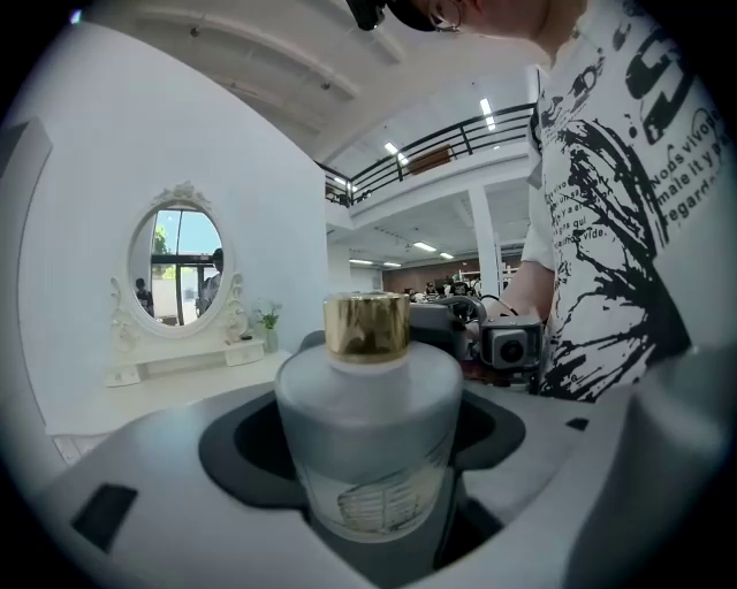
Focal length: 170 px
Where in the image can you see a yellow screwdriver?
There isn't a yellow screwdriver in this view.
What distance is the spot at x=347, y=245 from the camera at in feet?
Roughly 14.4 feet.
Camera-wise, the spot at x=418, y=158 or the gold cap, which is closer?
The gold cap.
